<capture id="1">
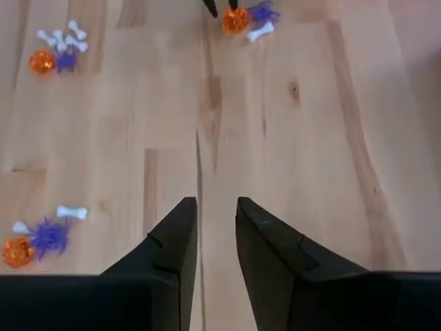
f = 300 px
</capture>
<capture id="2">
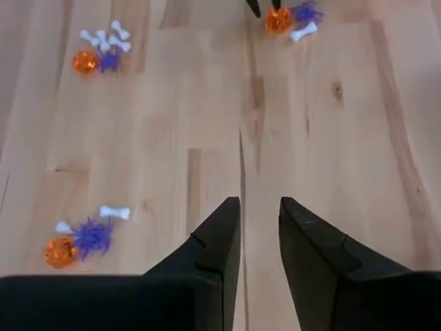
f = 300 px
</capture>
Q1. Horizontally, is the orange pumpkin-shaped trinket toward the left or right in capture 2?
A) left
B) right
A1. A) left

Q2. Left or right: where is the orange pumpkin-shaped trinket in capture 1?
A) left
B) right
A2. A) left

